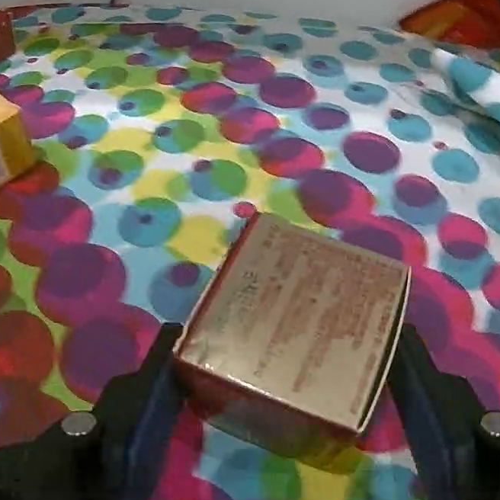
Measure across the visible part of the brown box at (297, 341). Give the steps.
True size ≈ 4.2 cm
Endpoints: (199, 300), (386, 378)
Apparent size = sqrt((386 - 199)^2 + (378 - 300)^2) = 203 px
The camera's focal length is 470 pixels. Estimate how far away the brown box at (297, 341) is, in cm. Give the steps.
Distance from the camera = focal length * true size / apparent size = 470 * 4.2 / 203 = 9.7 cm
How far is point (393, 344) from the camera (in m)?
0.09
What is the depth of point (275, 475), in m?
0.11
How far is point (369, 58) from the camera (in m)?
0.28
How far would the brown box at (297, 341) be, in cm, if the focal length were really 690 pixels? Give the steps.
Distance from the camera = focal length * true size / apparent size = 690 * 4.2 / 203 = 14.3 cm
